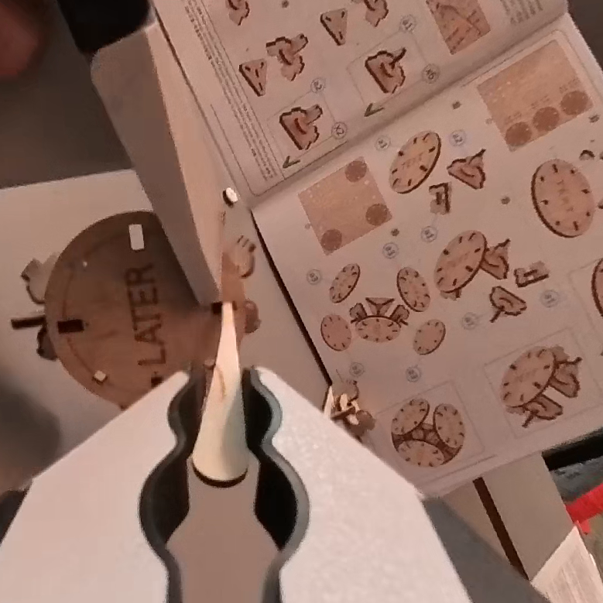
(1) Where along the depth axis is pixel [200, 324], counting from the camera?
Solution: 165 millimeters.
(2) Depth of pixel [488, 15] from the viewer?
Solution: 337 millimeters.
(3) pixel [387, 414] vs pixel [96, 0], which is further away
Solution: Pixel [387, 414].
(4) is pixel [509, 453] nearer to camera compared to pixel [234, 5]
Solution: Yes.
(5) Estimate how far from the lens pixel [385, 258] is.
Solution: 335 millimeters.
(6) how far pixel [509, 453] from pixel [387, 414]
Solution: 62 millimeters.
